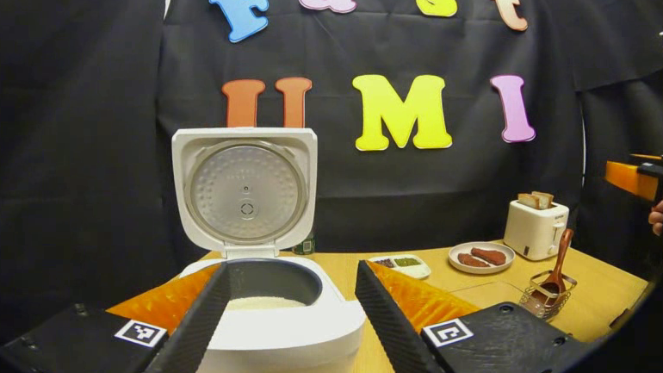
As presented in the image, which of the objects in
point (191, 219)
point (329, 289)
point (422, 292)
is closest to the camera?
point (422, 292)

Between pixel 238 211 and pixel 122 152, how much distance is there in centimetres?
55.9

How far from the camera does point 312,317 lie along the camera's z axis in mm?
238

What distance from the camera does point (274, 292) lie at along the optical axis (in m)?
0.428

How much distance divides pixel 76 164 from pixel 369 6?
3.677ft

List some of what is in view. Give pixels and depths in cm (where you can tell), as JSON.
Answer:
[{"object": "white rice cooker", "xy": [278, 340], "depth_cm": 20.0}, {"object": "sectioned dish", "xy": [400, 263], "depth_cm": 68.6}, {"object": "holder", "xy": [547, 297]}, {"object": "spoon", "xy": [559, 263]}]

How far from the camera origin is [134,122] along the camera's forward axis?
0.687 metres

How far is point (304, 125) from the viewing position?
0.847 m

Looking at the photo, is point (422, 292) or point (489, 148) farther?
point (489, 148)

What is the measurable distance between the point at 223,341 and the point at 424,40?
40.63 inches

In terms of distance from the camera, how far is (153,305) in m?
0.089

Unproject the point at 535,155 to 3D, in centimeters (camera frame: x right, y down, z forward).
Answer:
(76.9, -9.0, 81.2)

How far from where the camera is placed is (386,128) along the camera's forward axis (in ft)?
2.807

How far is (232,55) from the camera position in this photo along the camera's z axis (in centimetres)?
80.1

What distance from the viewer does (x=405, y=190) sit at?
0.884 m

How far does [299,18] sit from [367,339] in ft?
3.430

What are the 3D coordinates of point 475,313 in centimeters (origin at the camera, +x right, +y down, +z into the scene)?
(5.4, 5.5, 8.1)

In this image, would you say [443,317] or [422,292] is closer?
[443,317]
